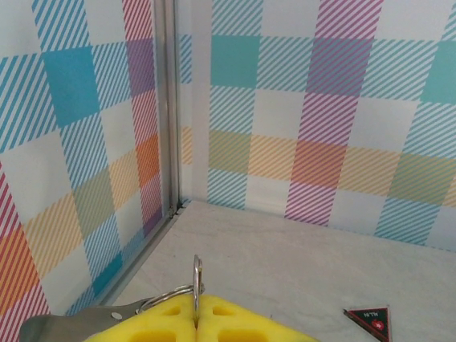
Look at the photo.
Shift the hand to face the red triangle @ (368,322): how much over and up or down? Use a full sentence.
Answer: Lining up the fingers on the red triangle @ (368,322) means moving them 23.7 centimetres right and 27.3 centimetres down.
